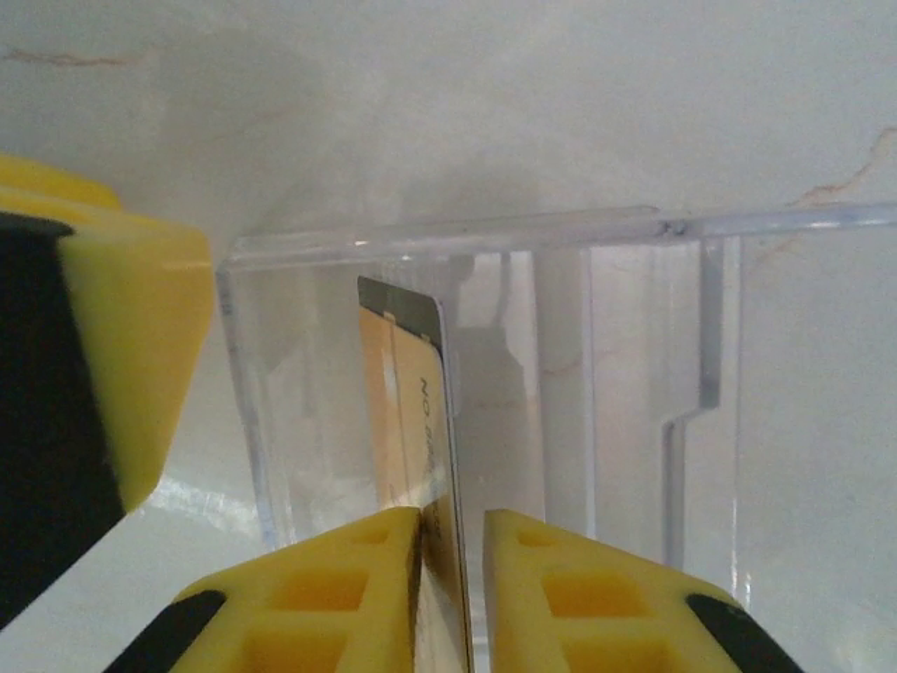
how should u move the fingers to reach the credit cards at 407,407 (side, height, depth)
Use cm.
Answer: left 0.8cm / up 1.7cm / forward 1.2cm
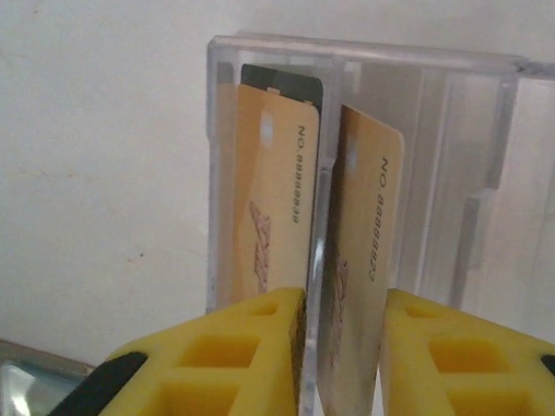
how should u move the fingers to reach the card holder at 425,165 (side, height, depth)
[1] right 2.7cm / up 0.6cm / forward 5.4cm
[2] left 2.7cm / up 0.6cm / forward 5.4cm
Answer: [1] right 2.7cm / up 0.6cm / forward 5.4cm
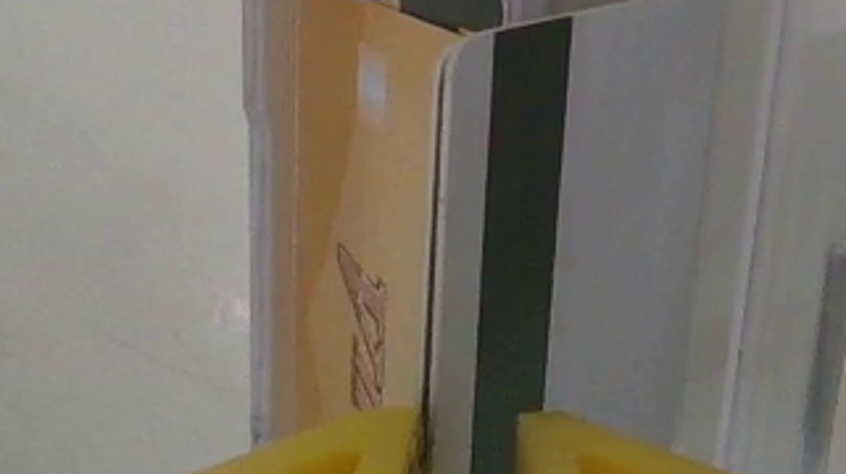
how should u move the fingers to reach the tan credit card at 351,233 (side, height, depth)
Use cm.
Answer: left 1.4cm / up 0.1cm / forward 3.5cm
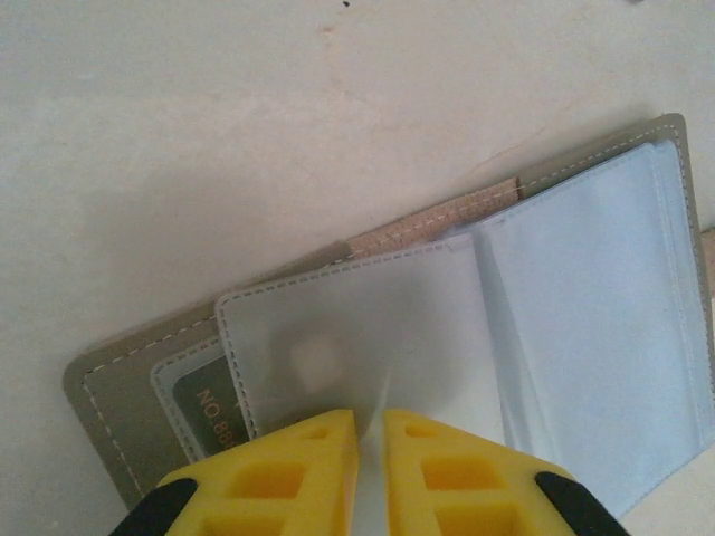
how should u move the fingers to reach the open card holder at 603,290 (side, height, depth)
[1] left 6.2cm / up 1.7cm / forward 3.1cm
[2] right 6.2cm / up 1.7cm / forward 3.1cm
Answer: [2] right 6.2cm / up 1.7cm / forward 3.1cm
